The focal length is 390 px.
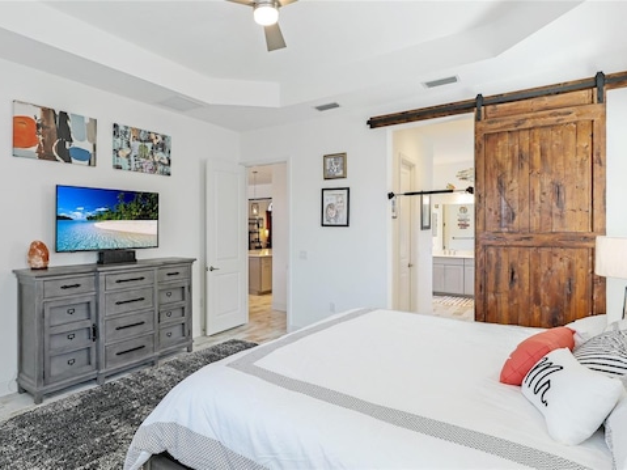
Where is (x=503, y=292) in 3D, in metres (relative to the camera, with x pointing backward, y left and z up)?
(-3.68, -1.70, -0.52)

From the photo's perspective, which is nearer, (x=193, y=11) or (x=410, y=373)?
(x=410, y=373)

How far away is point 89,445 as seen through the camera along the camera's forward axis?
7.19 feet

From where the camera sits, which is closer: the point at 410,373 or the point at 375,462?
the point at 375,462

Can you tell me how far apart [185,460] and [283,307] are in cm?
490

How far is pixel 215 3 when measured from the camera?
2670mm

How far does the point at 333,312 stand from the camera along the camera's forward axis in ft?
15.5

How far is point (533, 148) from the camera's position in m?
3.50

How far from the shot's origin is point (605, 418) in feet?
4.04

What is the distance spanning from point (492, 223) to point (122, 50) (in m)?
3.62

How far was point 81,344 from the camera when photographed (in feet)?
9.86

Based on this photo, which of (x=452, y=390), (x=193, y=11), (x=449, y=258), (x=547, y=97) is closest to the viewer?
(x=452, y=390)

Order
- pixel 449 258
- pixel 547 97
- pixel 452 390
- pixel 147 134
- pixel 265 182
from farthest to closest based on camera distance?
pixel 265 182
pixel 449 258
pixel 147 134
pixel 547 97
pixel 452 390

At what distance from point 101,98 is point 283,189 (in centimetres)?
347

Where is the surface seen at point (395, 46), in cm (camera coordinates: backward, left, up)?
(-347, -71, 165)

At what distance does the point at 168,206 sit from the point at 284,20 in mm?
2397

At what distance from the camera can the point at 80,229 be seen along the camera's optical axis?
10.8ft

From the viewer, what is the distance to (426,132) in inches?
234

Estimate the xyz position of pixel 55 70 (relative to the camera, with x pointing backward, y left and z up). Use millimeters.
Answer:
(-3094, 2204, 1410)

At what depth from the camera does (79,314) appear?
3.00 metres

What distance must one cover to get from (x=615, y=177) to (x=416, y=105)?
5.89 ft

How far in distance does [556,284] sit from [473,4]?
7.62 feet

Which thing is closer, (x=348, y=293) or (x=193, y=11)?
(x=193, y=11)
